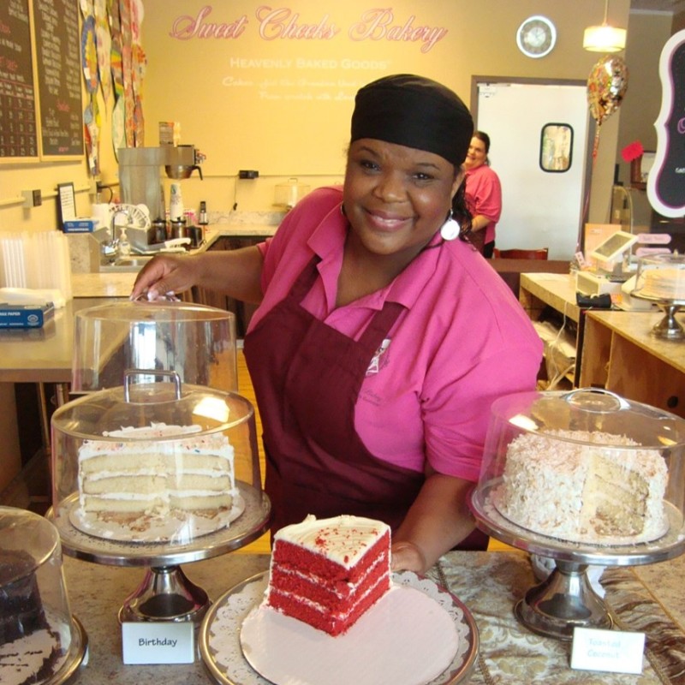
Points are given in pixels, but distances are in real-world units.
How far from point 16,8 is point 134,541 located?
3.04 metres

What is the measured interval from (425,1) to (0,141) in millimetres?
4954

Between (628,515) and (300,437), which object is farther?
(300,437)

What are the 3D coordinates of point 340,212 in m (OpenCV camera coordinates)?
(-0.01, -0.30, 1.76)

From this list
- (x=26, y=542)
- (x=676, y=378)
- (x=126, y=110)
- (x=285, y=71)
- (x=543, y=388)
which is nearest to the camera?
(x=26, y=542)

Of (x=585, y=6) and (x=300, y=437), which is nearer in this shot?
(x=300, y=437)

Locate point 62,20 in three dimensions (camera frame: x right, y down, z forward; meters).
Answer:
(-1.48, -1.70, 3.97)

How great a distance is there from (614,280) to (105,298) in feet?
8.61

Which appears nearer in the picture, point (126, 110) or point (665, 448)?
point (665, 448)

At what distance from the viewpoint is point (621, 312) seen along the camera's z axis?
12.1ft

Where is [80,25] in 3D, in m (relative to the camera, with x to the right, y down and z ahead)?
(-1.52, -1.84, 4.36)

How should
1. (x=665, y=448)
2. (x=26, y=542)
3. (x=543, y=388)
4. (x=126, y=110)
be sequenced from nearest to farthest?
(x=26, y=542) < (x=665, y=448) < (x=543, y=388) < (x=126, y=110)

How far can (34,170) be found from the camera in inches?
143

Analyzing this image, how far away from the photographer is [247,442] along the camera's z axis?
1.28m

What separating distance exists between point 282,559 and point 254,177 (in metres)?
6.28

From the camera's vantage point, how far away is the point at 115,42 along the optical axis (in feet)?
17.8

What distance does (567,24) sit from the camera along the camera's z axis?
281 inches

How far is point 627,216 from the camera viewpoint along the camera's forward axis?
22.3ft

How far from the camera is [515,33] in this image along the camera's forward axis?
7.13 m

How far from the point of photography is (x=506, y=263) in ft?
17.5

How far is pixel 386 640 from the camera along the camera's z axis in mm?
988

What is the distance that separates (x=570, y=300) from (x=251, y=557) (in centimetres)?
305

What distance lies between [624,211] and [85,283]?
4.83 m
